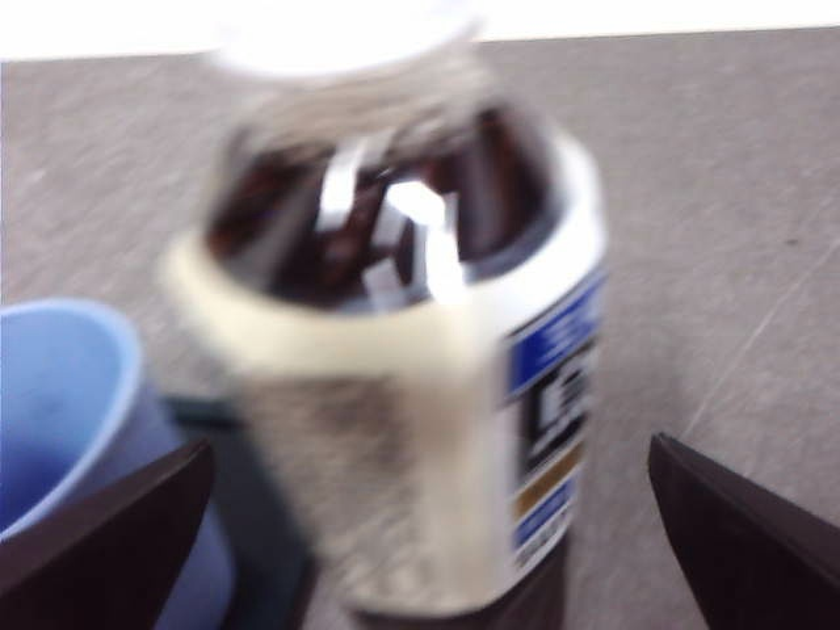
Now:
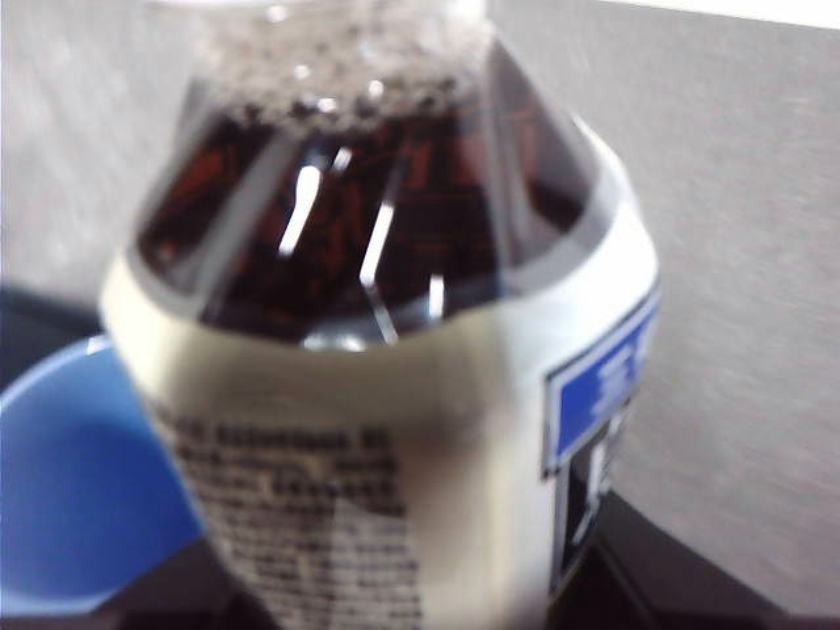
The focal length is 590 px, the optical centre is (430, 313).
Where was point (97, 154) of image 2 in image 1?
[4, 238]
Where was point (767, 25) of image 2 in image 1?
[638, 33]
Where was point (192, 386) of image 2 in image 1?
moved
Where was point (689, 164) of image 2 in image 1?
[591, 148]
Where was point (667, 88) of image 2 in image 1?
[558, 95]
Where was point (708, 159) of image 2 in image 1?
[607, 141]
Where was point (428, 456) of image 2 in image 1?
moved
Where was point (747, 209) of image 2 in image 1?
[652, 173]
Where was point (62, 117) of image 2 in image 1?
out of view
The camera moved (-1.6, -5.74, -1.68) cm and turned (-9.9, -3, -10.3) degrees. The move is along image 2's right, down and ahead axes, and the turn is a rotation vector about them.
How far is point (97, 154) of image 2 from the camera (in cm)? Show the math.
In image 1: (4, 238)
Lens distortion: small
Without the rotation = (4, 238) rotated by (9.9, 3, 10.3) degrees = (60, 61)
Shift in y = 61 − 154 = -93 px
Pixels from centre = 61 − 313 = -252 px
Depth = (focal length × move down − pixels from centre × move ahead) ÷ shift = (590 × (-5.74) − (-252) × (-1.68)) ÷ (-93) = (-3386.6 − 423.36) ÷ (-93) = -3809.96 ÷ (-93) = 41.0 cm
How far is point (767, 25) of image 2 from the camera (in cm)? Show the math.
In image 1: (638, 33)
Lens distortion: small
Without the rotation = (638, 33) rotated by (9.9, 3, 10.3) degrees = (760, -60)
Shift in y = -60 − 25 = -85 px
Pixels from centre = -60 − 313 = -373 px
Depth = (focal length × move down − pixels from centre × move ahead) ÷ shift = (590 × (-5.74) − (-373) × (-1.68)) ÷ (-85) = (-3386.6 − 626.64) ÷ (-85) = -4013.24 ÷ (-85) = 47.2 cm
